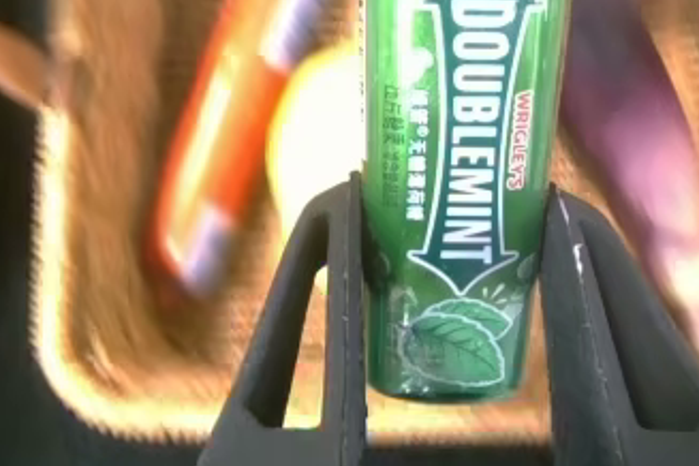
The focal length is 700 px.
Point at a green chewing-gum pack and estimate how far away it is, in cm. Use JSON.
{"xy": [467, 150], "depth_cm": 10.2}
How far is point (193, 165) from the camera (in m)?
0.23
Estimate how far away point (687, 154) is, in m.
0.22
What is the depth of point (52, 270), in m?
0.19
